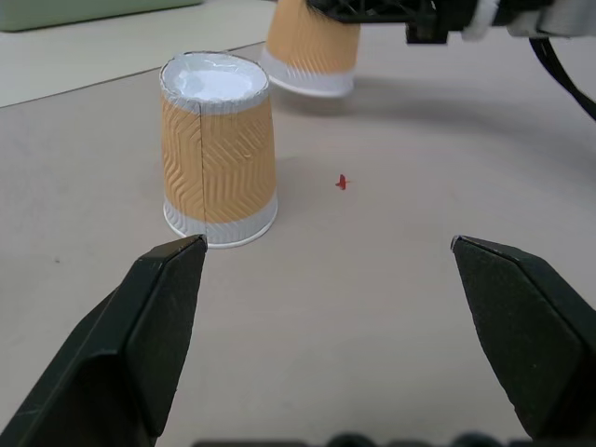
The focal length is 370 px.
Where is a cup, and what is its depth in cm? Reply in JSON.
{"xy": [218, 153], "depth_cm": 18.1}
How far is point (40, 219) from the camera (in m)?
0.217
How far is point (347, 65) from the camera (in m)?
0.303
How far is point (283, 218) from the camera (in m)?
0.239
